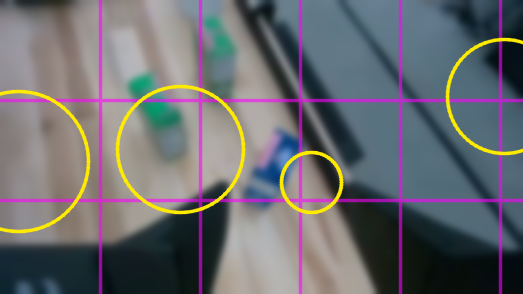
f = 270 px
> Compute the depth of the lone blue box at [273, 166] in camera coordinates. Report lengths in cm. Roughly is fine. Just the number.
32
